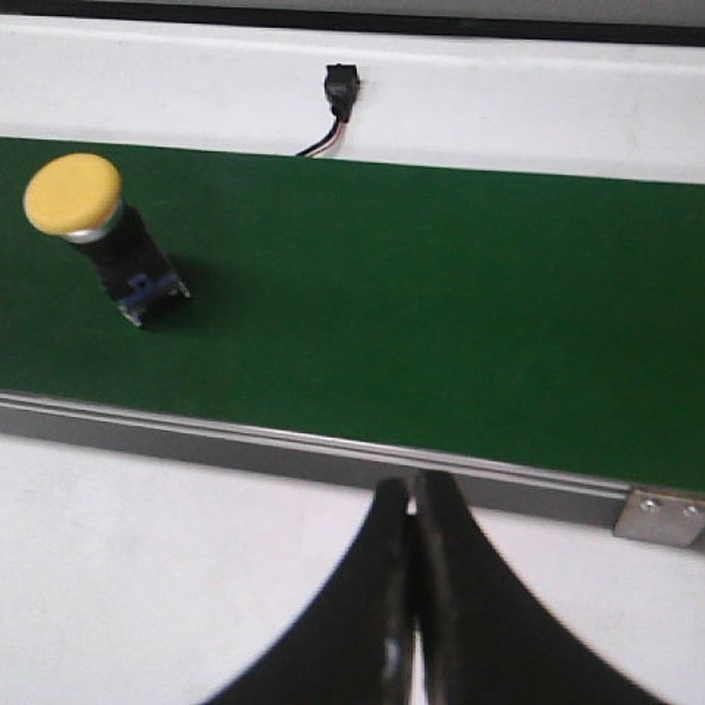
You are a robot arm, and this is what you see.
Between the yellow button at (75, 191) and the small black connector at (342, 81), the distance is 245 mm.
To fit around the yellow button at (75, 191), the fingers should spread 35 mm.
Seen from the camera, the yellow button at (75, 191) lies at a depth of 271 mm.
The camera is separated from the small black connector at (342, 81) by 472 mm.
